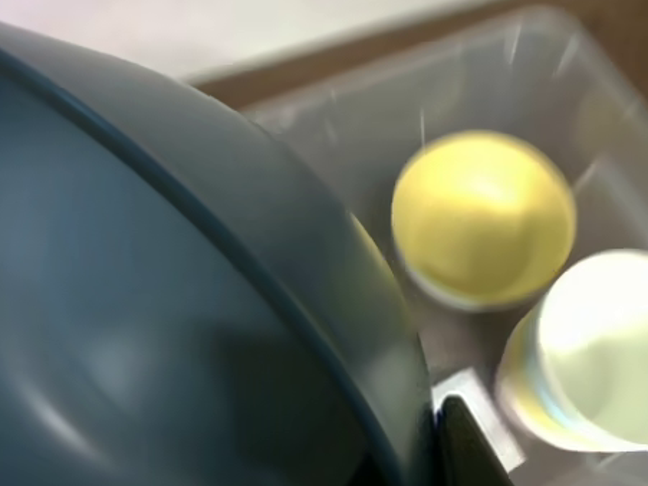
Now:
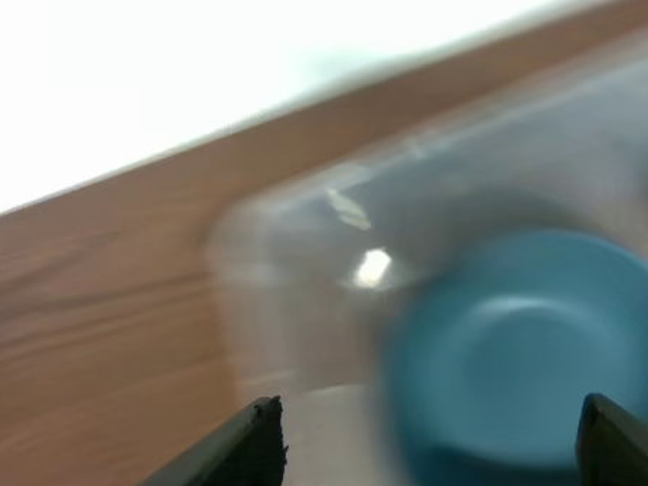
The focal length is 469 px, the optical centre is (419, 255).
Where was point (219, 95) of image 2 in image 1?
out of view
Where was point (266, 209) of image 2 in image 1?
out of view
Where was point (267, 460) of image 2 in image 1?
on the gripper
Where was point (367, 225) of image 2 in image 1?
hidden
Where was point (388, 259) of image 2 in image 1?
hidden
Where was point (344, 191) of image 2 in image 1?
hidden
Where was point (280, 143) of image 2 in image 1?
out of view
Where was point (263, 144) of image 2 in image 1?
out of view
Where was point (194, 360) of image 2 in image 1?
out of view
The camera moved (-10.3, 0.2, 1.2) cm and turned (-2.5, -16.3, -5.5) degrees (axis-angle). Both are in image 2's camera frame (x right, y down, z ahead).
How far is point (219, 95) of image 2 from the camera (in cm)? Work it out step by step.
Same point in image 1: out of view, so can't triangulate
Estimated depth ≈ 40.9 cm
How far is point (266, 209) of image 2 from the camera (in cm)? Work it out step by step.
Same point in image 1: out of view, so can't triangulate
Estimated depth ≈ 42.0 cm
